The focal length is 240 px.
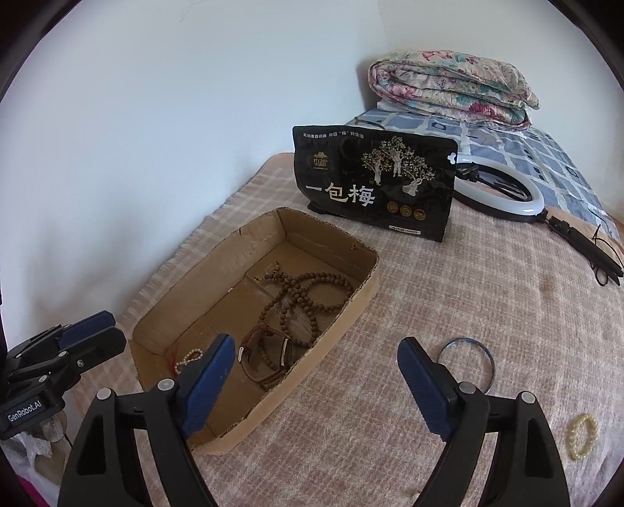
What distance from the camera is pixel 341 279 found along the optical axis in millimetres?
279

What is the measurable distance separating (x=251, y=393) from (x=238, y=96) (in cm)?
54.7

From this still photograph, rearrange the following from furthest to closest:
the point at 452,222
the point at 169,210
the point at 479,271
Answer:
the point at 169,210, the point at 452,222, the point at 479,271

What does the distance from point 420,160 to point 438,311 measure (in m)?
0.18

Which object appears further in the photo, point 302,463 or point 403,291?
point 403,291

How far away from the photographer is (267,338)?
0.829ft

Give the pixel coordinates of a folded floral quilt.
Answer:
[449,84]

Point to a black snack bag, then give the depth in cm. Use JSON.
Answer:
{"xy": [376, 181], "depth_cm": 30.0}

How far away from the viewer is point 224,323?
0.902ft

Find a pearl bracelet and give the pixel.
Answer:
(188, 357)

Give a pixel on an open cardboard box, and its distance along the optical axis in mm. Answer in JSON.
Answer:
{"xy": [351, 300], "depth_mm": 198}

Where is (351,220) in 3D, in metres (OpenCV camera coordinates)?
(0.059, -0.078, 0.365)

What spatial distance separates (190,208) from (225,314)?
10.14 inches

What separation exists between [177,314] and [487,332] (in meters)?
0.36

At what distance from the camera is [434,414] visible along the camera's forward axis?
66mm

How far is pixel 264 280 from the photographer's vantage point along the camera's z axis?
303 mm

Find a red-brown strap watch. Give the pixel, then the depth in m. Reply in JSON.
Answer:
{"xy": [269, 371], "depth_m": 0.228}

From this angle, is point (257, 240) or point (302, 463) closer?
point (302, 463)

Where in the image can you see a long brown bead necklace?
(308, 291)

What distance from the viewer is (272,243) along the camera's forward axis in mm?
332

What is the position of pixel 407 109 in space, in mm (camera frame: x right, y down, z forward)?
(397, -688, 793)

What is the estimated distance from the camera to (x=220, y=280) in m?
0.29

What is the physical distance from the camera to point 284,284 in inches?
11.16
